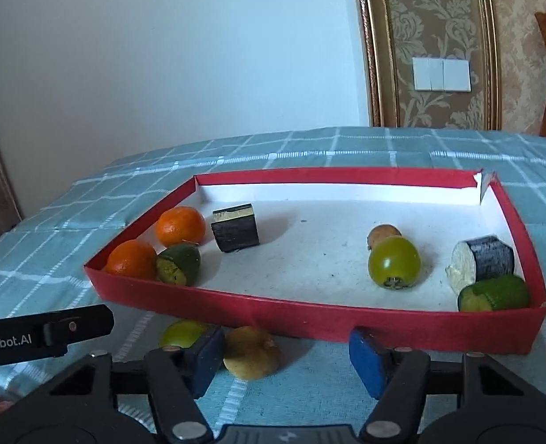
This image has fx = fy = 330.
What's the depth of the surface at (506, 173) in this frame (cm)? About 34.6 centimetres
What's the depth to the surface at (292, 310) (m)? About 0.163 metres
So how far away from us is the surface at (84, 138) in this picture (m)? About 0.897 metres
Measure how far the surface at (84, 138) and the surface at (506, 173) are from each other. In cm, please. About 106.5 centimetres
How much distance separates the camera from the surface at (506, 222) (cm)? About 20.9 centimetres
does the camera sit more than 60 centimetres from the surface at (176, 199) No
